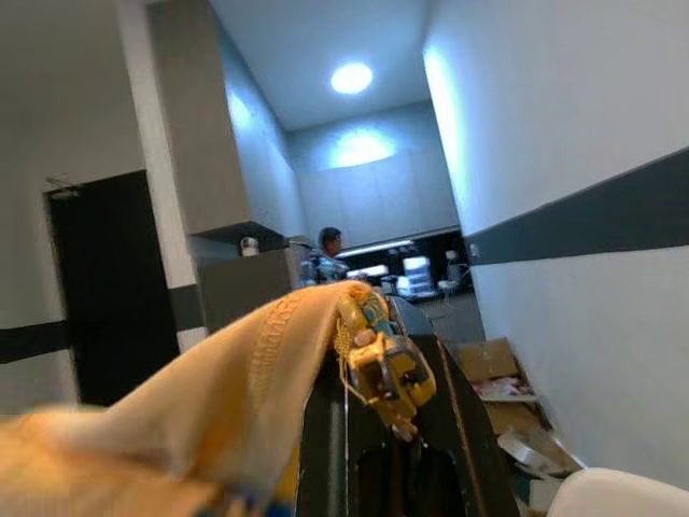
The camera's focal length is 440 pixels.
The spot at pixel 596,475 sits 66.4 cm from the camera.
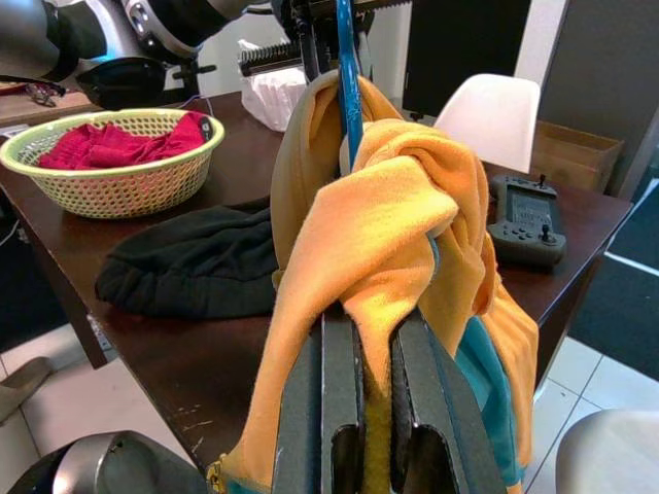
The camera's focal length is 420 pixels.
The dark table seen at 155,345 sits 39.0 cm from the camera.
